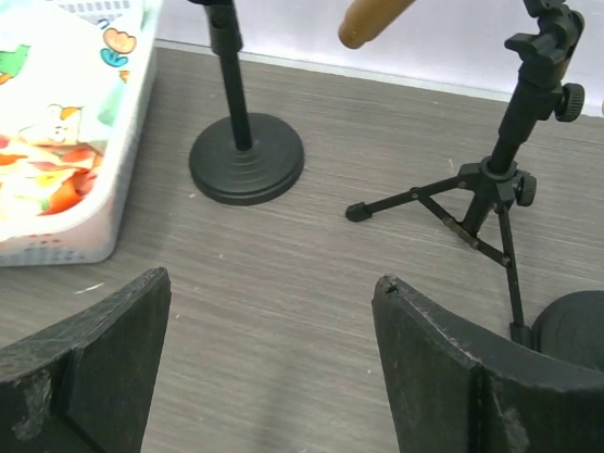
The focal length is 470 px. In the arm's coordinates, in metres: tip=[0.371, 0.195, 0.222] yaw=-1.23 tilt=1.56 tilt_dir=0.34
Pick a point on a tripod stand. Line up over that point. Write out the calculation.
Tripod stand: at (500, 184)
Where the gripper would land: (297, 450)
Gap right in the picture ≈ 0.143 m
Gap up in the picture ≈ 0.138 m
Picture right, in the arm's axes = (cos(yaw), sin(yaw)) = (cos(-1.23), sin(-1.23)) = (0.334, -0.942)
Picture up, in the arm's axes = (-sin(yaw), cos(yaw)) = (0.942, 0.334)
Move = gap right × picture right + gap up × picture up = 0.143 × (0.334, -0.942) + 0.138 × (0.942, 0.334) = (0.178, -0.089) m
Goal = tip + move = (0.371, 0.195) + (0.178, -0.089) = (0.549, 0.106) m
Length of the move = √(0.178² + (-0.089)²) = 0.199 m
Lined up to begin with (within 0.02 m)? 0.199 ≥ 0.02, so no
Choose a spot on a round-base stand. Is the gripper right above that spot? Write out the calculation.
Round-base stand: at (248, 177)
Where the gripper would land: (297, 450)
Gap right in the picture ≈ -0.036 m
Gap up in the picture ≈ 0.224 m
Picture right, in the arm's axes = (cos(yaw), sin(yaw)) = (cos(-1.23), sin(-1.23)) = (0.334, -0.942)
Picture up, in the arm's axes = (-sin(yaw), cos(yaw)) = (0.942, 0.334)
Move = gap right × picture right + gap up × picture up = -0.036 × (0.334, -0.942) + 0.224 × (0.942, 0.334) = (0.199, 0.109) m
Goal = tip + move = (0.371, 0.195) + (0.199, 0.109) = (0.570, 0.304) m
Length of the move = √(0.199² + 0.109²) = 0.227 m
Lined up (within 0.02 m)? 0.227 ≥ 0.02, so no
